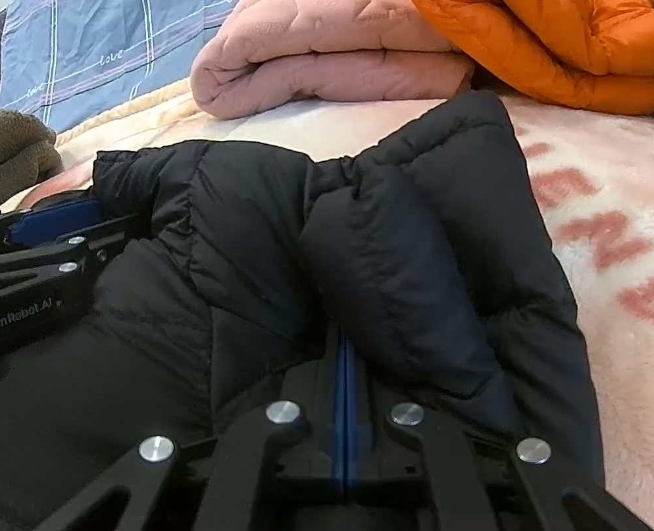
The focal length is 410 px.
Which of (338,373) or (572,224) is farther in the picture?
(572,224)

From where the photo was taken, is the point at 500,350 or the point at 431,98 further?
the point at 431,98

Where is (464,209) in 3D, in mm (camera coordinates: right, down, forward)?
(35, -14, 97)

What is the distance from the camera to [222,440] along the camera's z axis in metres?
0.070

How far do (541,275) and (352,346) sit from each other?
5.0cm

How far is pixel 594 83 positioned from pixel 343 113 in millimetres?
166

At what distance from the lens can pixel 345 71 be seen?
0.262 meters

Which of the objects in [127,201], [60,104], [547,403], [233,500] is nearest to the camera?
[233,500]

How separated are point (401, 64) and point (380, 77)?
0.018 m

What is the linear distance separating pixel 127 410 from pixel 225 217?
63 millimetres

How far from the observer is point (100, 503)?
0.053 m

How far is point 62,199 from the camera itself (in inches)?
7.10

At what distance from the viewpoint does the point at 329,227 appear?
95 millimetres

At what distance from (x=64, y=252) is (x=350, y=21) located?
0.752 feet

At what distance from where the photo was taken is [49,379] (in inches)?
3.45

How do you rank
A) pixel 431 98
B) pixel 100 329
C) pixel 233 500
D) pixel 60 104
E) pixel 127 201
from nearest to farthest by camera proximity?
pixel 233 500, pixel 100 329, pixel 127 201, pixel 431 98, pixel 60 104

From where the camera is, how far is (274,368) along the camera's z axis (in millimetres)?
107

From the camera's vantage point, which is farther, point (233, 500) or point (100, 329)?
point (100, 329)

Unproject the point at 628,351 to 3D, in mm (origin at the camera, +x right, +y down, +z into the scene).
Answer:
(90, 28, 96)

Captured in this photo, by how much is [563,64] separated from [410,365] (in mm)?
213

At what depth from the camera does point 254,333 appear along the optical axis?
109 millimetres

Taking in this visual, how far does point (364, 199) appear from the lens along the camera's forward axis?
0.309ft

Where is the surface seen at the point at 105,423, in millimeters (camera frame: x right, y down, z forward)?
(-56, 41, 86)
